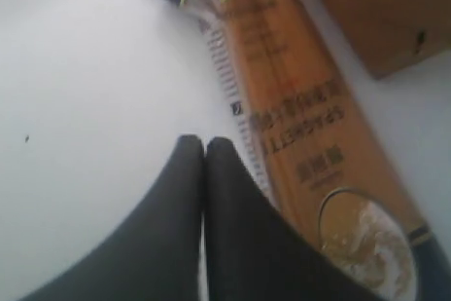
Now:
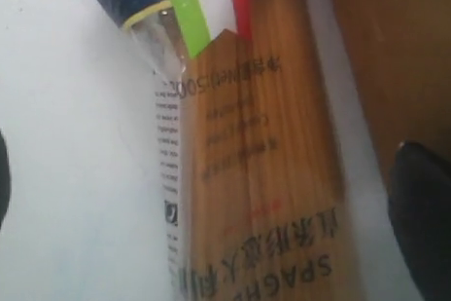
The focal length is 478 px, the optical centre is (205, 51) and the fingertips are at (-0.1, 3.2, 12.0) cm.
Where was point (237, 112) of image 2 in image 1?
[257, 29]
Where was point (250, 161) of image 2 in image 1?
[272, 56]
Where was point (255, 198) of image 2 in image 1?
[282, 77]
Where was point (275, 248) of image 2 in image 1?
[304, 105]
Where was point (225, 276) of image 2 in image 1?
[276, 117]
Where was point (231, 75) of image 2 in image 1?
[248, 9]
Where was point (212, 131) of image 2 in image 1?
[245, 38]
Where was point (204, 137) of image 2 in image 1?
[242, 42]
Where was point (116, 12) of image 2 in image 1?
out of view
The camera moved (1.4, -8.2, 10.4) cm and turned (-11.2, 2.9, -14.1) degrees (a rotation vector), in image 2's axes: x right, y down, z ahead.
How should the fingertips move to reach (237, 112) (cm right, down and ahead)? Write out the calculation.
In image 1: (257, 29)
Lens distortion: small
Corrected for the turn = (257, 29) rotated by (11.2, -2.9, 14.1) degrees = (249, -55)
Disparity in y = -55 - 112 = -167 px
Pixels from centre = -55 - 51 = -106 px
Depth = (focal length · move down - pixels from centre · move ahead) / disparity = (478 · (-8.2) - (-106) · 10.4) / (-167) = (-3919.6 - (-1102.4)) / (-167) = -2817.2 / (-167) = 16.9 cm
Right of the camera = (x - centre x) · depth / focal length = (237 - 205) · 16.9 / 478 = 1.1 cm
Down from the camera = (y - centre y) · depth / focal length = (112 - 51) · 16.9 / 478 = 2.2 cm
Offset = (right, down, depth) - fingertips = (1.1, 2.2, 16.9) - (-0.1, 3.2, 12.0) = (1.2, -1.0, 4.9) cm
Between the fingers? no
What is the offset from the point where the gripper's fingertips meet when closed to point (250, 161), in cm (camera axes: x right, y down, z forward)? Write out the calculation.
In image 1: (272, 56)
Lens distortion: small
Corrected for the turn = (272, 56) rotated by (11.2, -2.9, 14.1) degrees = (257, -24)
Disparity in y = -24 - 161 = -185 px
Pixels from centre = -24 - 51 = -75 px
Depth = (focal length · move down - pixels from centre · move ahead) / disparity = (478 · (-8.2) - (-75) · 10.4) / (-185) = (-3919.6 - (-780)) / (-185) = -3139.6 / (-185) = 17.0 cm
Right of the camera = (x - centre x) · depth / focal length = (250 - 205) · 17.0 / 478 = 1.6 cm
Down from the camera = (y - centre y) · depth / focal length = (161 - 51) · 17.0 / 478 = 3.9 cm
Offset = (right, down, depth) - fingertips = (1.6, 3.9, 17.0) - (-0.1, 3.2, 12.0) = (1.7, 0.7, 5.0) cm
Between the fingers? no
